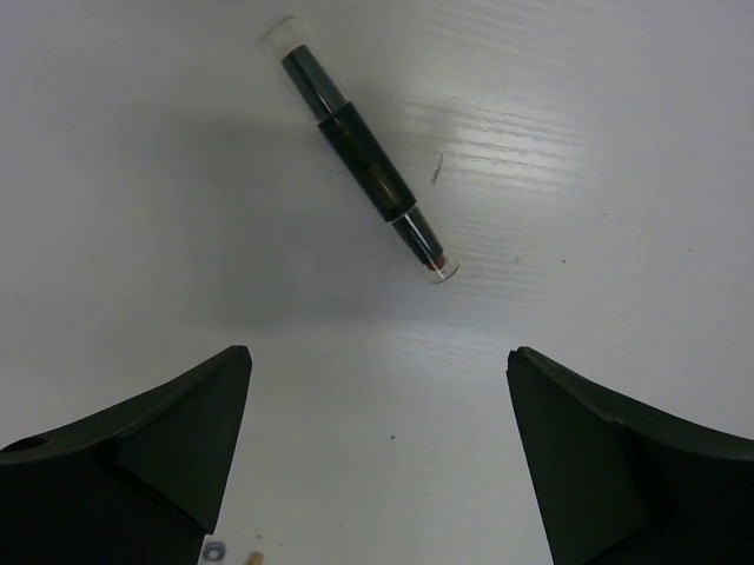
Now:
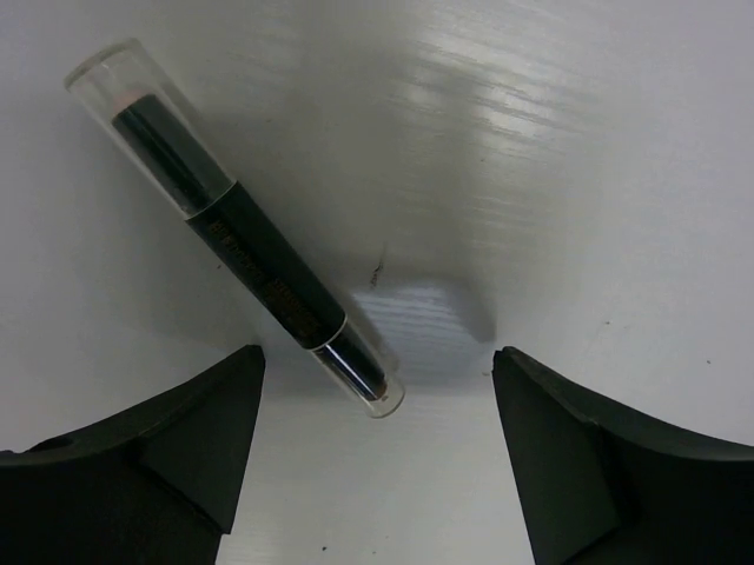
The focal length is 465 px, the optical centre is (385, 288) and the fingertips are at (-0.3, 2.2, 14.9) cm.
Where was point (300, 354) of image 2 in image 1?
[382, 236]
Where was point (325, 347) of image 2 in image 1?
[404, 217]
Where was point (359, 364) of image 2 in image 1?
[427, 236]
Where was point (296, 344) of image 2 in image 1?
[380, 220]
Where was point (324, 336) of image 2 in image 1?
[404, 206]
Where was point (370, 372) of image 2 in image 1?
[433, 243]
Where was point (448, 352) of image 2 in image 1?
[488, 240]
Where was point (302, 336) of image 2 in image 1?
[387, 208]
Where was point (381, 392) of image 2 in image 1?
[440, 264]
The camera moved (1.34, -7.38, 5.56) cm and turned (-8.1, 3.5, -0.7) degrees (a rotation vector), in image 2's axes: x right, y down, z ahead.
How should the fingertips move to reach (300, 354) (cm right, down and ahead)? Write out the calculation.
In image 1: (382, 236)
Lens distortion: small
Without the rotation = (382, 236) rotated by (8.1, -3.5, 0.7) degrees = (354, 167)
Parallax in y = 167 - 354 = -187 px
Pixels from centre = 167 - 288 = -121 px
Depth = (focal length × move down - pixels from centre × move ahead) / parallax = (465 × (-7.38) - (-121) × 5.56) / (-187) = (-3431.7 - (-672.76)) / (-187) = -2758.94 / (-187) = 14.8 cm
Right of the camera = (x - centre x) × depth / focal length = (300 - 385) × 14.8 / 465 = -2.7 cm
Down from the camera = (y - centre y) × depth / focal length = (354 - 288) × 14.8 / 465 = 2.1 cm
Offset = (right, down, depth) - fingertips = (-2.7, 2.1, 14.8) - (-0.3, 2.2, 14.9) = (-2.4, -0.1, -0.1) cm
If I closed now, would that point be between the fingertips? maybe
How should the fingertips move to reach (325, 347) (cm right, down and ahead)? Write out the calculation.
In image 1: (404, 217)
Lens distortion: small
Without the rotation = (404, 217) rotated by (8.1, -3.5, 0.7) degrees = (377, 148)
Parallax in y = 148 - 347 = -199 px
Pixels from centre = 148 - 288 = -140 px
Depth = (focal length × move down - pixels from centre × move ahead) / parallax = (465 × (-7.38) - (-140) × 5.56) / (-199) = (-3431.7 - (-778.4)) / (-199) = -2653.3 / (-199) = 13.3 cm
Right of the camera = (x - centre x) × depth / focal length = (325 - 385) × 13.3 / 465 = -1.7 cm
Down from the camera = (y - centre y) × depth / focal length = (347 - 288) × 13.3 / 465 = 1.7 cm
Offset = (right, down, depth) - fingertips = (-1.7, 1.7, 13.3) - (-0.3, 2.2, 14.9) = (-1.4, -0.5, -1.6) cm
If I closed now, would that point be between the fingertips? maybe
